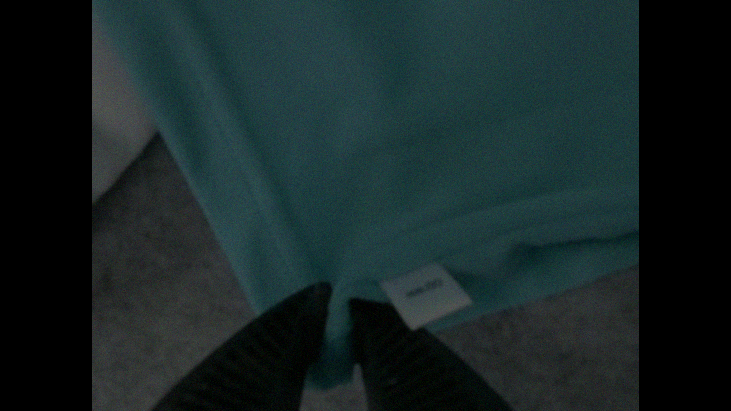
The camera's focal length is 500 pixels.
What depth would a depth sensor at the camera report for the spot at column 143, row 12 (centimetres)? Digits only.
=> 14.2
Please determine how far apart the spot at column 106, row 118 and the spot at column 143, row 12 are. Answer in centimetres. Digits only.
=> 3.6
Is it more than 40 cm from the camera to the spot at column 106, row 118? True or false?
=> false
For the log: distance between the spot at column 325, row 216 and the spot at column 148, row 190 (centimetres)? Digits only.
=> 6.1
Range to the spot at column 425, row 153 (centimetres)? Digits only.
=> 14.4
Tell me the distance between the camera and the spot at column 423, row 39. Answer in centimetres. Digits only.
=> 14.5
